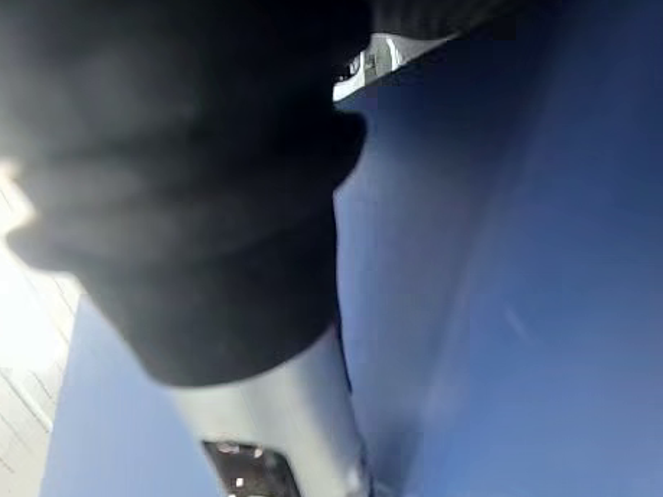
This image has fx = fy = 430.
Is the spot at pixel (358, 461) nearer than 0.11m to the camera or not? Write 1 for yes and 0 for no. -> 1
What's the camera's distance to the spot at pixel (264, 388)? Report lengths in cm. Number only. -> 6.7
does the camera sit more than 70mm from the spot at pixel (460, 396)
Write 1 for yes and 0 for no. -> 1
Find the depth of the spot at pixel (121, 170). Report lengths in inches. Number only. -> 2.2
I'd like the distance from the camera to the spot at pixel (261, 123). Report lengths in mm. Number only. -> 58
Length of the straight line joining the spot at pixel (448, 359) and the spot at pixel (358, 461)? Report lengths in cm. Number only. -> 4.3
